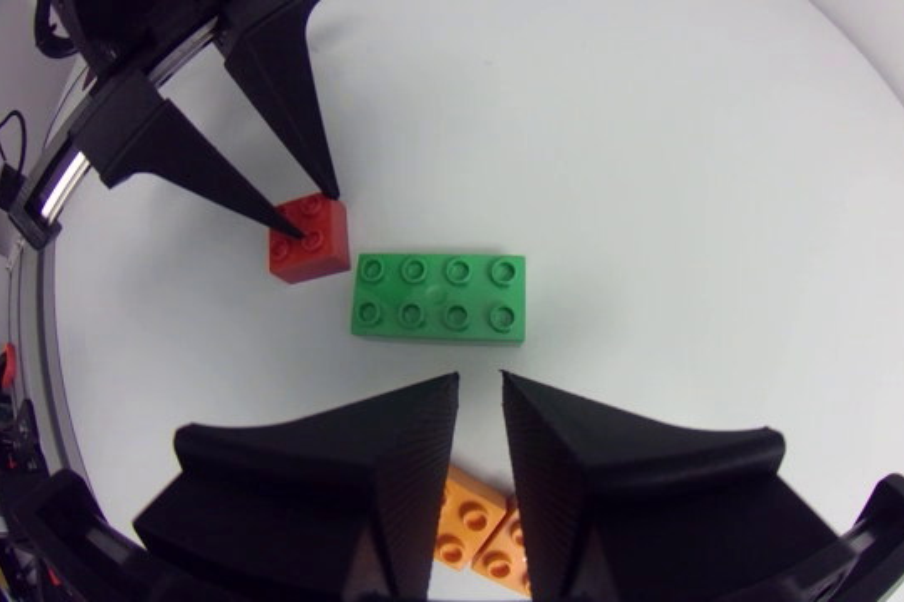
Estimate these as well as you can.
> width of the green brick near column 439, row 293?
3.1 cm
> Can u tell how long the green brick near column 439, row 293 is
6.3 cm
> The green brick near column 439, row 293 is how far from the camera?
13.5 cm
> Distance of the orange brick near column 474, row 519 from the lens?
11.5 cm
